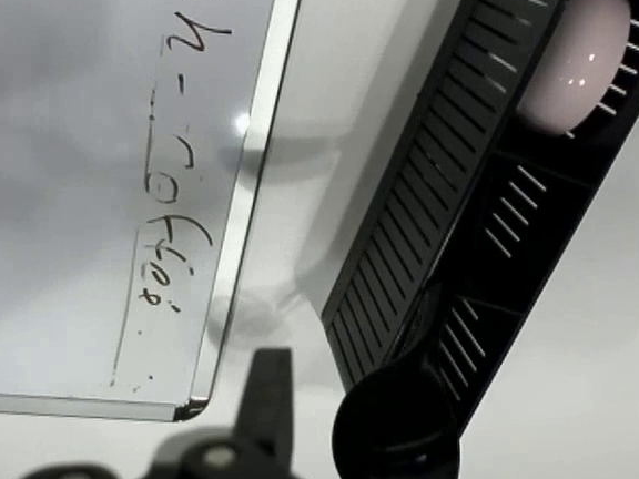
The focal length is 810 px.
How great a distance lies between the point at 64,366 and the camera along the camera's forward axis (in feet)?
1.570

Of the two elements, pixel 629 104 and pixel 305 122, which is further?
pixel 305 122

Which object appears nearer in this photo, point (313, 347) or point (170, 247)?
point (170, 247)

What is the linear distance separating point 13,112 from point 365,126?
0.181 m

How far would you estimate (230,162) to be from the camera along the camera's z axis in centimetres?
44.5

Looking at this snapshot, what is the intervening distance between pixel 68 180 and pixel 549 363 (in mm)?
340

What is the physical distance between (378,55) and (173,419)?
0.256 metres

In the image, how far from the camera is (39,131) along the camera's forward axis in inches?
16.45

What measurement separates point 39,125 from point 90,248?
0.072 meters

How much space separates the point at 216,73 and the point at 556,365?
1.025 ft

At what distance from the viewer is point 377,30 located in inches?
17.05

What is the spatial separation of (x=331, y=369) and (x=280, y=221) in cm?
11.4

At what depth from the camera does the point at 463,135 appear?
1.264 feet

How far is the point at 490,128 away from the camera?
0.362 meters

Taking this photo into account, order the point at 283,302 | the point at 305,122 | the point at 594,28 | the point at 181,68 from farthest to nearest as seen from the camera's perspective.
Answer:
1. the point at 283,302
2. the point at 305,122
3. the point at 181,68
4. the point at 594,28

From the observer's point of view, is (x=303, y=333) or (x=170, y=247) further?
(x=303, y=333)

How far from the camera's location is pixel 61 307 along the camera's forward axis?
0.462 meters

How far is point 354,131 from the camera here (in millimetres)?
456

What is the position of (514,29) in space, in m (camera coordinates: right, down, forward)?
(0.087, -0.094, 0.366)

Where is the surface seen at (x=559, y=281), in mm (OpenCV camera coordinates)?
(159, 28, 531)

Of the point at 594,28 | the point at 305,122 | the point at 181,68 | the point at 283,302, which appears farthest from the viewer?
the point at 283,302

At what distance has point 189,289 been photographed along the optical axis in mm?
474

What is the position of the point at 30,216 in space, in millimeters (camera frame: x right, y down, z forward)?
(-151, -11, 436)
